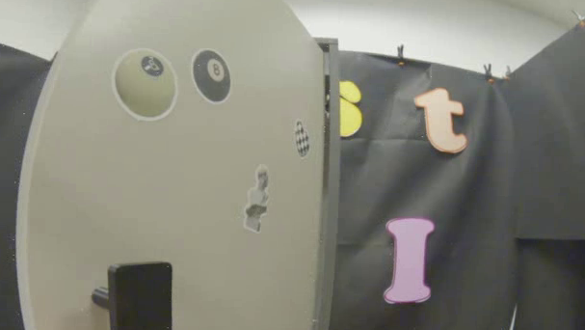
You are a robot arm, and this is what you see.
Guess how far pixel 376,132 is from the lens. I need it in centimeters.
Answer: The depth is 105.3 cm.
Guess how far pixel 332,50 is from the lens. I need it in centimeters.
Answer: The depth is 48.2 cm.
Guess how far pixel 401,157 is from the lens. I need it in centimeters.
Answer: The depth is 101.8 cm.
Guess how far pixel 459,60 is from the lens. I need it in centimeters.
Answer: The depth is 118.9 cm.
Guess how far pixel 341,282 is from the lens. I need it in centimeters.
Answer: The depth is 89.8 cm.
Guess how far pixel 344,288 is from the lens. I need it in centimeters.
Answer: The depth is 89.0 cm.
